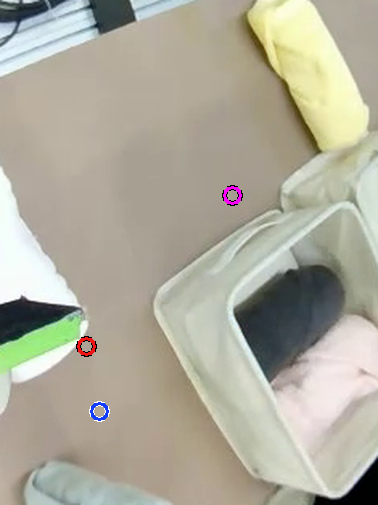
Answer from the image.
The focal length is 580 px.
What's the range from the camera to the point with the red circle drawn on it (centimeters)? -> 60.9
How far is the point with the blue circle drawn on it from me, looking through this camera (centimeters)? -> 61.3
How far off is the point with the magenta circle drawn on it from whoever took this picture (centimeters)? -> 71.7
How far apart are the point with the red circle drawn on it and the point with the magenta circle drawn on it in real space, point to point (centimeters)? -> 25.9
